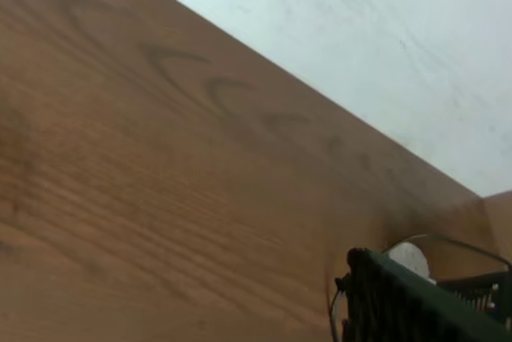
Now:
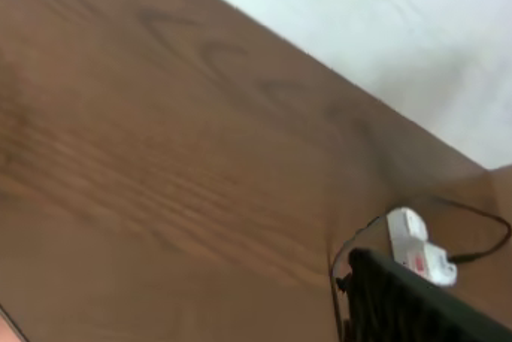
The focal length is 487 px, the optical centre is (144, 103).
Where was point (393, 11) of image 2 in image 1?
[396, 45]
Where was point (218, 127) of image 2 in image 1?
[223, 166]
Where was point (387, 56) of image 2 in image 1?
[388, 88]
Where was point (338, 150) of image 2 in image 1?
[340, 183]
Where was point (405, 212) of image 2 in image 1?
[406, 248]
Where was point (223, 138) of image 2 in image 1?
[228, 176]
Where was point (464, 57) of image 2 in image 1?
[464, 90]
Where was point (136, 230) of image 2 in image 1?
[143, 279]
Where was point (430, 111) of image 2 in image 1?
[428, 141]
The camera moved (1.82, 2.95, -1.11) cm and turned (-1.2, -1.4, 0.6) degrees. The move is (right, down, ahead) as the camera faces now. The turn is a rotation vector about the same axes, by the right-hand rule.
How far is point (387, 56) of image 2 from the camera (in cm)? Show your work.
Same point in image 1: (388, 88)
Lens distortion: small
With the camera's turn undone = (388, 88) rotated by (1.2, 1.4, -0.6) degrees = (403, 75)
Disparity in y = 75 − 56 = 19 px
Pixels from centre = 75 − 103 = -28 px
Depth = (focal length × move down − pixels from centre × move ahead) ÷ disparity = (487 × 2.95 − (-28) × (-1.11)) ÷ 19 = (1436.65 − 31.08) ÷ 19 = 1405.57 ÷ 19 = 74.0 cm
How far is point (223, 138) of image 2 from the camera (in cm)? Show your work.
Same point in image 1: (228, 176)
Lens distortion: small
With the camera's turn undone = (228, 176) rotated by (1.2, 1.4, -0.6) degrees = (241, 165)
Disparity in y = 165 − 138 = 27 px
Pixels from centre = 165 − 103 = 62 px
Depth = (focal length × move down − pixels from centre × move ahead) ÷ disparity = (487 × 2.95 − 62 × (-1.11)) ÷ 27 = (1436.65 − (-68.82)) ÷ 27 = 1505.47 ÷ 27 = 55.8 cm
